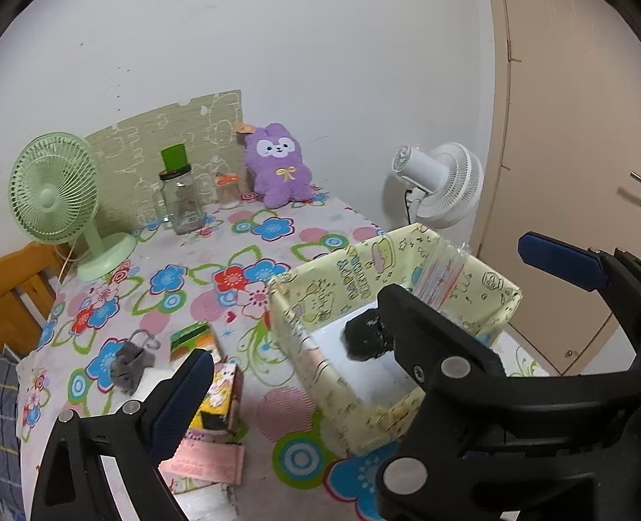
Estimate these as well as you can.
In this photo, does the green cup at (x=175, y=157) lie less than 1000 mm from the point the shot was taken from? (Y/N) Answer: Y
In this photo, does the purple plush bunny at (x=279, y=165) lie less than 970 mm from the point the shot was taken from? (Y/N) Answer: Y
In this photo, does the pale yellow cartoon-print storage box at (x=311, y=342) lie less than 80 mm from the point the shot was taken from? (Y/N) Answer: N
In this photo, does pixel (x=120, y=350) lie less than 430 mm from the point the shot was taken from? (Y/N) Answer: Y
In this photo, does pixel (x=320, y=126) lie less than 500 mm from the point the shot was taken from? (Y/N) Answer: N
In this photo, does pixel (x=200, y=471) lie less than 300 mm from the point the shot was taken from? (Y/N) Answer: Y
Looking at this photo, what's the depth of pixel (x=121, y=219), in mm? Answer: 544 mm
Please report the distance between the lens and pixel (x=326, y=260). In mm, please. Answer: 249 mm
